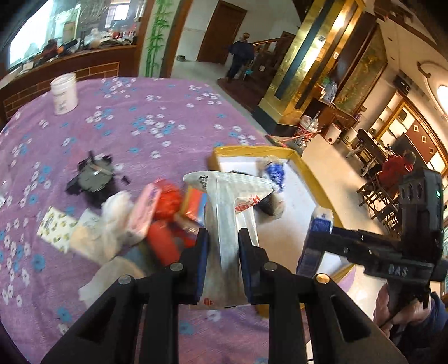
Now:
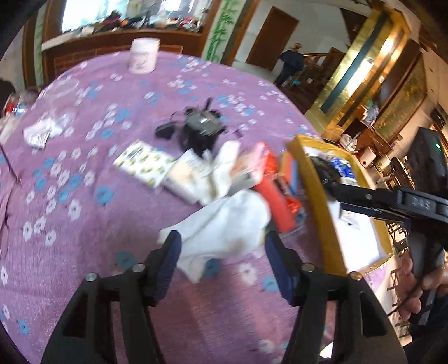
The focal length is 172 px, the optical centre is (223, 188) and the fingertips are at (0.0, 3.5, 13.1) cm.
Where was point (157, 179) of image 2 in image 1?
[65, 246]
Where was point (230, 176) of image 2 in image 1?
[116, 235]
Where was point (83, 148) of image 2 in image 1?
[19, 218]
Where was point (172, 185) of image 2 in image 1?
[75, 251]
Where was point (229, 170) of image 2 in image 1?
[114, 229]
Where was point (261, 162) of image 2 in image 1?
[146, 212]
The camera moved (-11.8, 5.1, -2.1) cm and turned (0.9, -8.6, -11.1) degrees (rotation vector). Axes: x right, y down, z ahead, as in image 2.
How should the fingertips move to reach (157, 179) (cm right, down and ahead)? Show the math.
Match in image 1: (65, 246)
Lens distortion: too large to triangulate
Depth ≈ 19.4 cm
Right of the camera ≈ -7.8 cm
Down from the camera ≈ -1.1 cm
Offset = (right, down, depth) - fingertips = (-7.8, -1.1, 19.4) - (0.0, 3.5, 13.1) = (-7.8, -4.6, 6.3) cm
Would the fingertips close on that exact spot? no
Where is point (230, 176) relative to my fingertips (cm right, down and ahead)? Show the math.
Match in image 1: (116, 235)
Lens distortion: too large to triangulate
Depth ≈ 20.8 cm
Right of the camera = (x - centre x) * depth / focal length = (230 - 223) * 20.8 / 172 = 0.8 cm
Down from the camera = (y - centre y) * depth / focal length = (176 - 188) * 20.8 / 172 = -1.5 cm
Offset = (right, down, depth) - fingertips = (0.8, -1.5, 20.8) - (0.0, 3.5, 13.1) = (0.8, -5.0, 7.7) cm
Would the fingertips close on that exact spot? no
